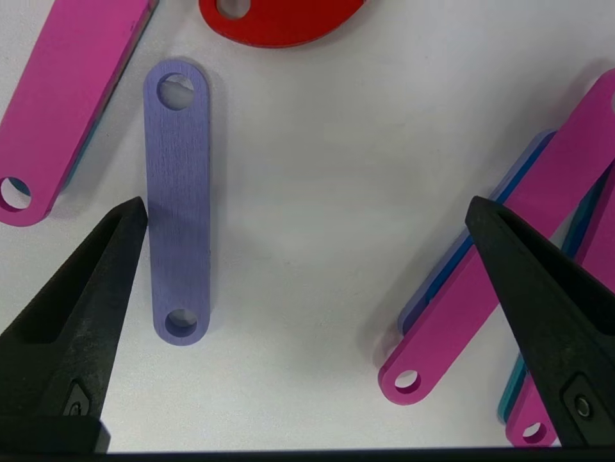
How wide must the gripper open to fit around the short purple strip, in inches? 0.7 inches
Need depth of the short purple strip from the camera. Use inches. 5.0 inches
how long the short purple strip in real life
Use inches. 3.5 inches
